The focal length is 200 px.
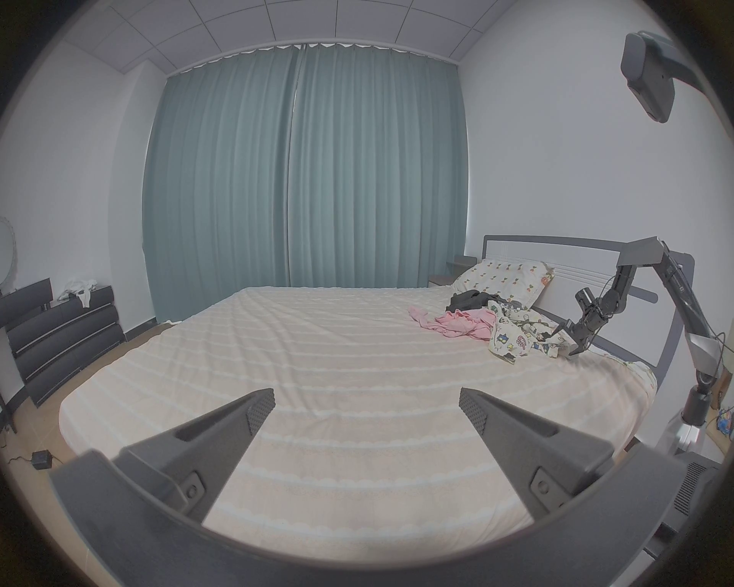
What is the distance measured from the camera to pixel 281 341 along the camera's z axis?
2.198ft

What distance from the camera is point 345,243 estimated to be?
165.7 centimetres

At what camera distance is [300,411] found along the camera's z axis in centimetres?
37.4

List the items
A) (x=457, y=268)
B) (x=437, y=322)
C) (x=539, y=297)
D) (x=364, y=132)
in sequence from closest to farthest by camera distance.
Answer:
1. (x=437, y=322)
2. (x=539, y=297)
3. (x=364, y=132)
4. (x=457, y=268)

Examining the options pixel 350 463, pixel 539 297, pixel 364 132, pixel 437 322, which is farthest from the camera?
pixel 364 132

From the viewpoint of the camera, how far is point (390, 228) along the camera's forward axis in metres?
1.683

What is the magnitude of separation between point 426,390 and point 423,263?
1581 millimetres

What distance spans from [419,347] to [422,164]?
5.557ft

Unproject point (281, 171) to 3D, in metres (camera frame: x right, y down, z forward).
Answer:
(-0.701, -1.015, 1.413)

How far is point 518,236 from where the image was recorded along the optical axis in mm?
1119

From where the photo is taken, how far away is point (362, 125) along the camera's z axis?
142.2 cm

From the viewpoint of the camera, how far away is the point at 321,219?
1.576 metres

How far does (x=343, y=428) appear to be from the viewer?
33.8cm

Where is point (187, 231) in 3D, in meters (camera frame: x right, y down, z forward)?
(-1.661, -0.577, 1.404)

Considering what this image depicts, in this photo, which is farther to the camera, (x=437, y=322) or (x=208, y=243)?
(x=208, y=243)

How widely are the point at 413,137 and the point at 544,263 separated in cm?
151.0

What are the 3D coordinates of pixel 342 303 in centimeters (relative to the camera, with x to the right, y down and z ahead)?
(-13.2, 5.8, 111.7)

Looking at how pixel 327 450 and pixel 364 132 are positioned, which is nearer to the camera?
pixel 327 450

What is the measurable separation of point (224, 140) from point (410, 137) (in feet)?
5.517

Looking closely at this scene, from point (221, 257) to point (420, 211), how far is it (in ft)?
6.019

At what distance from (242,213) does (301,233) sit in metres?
0.553

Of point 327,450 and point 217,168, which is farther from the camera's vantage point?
point 217,168

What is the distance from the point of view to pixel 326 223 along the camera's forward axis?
1.591m
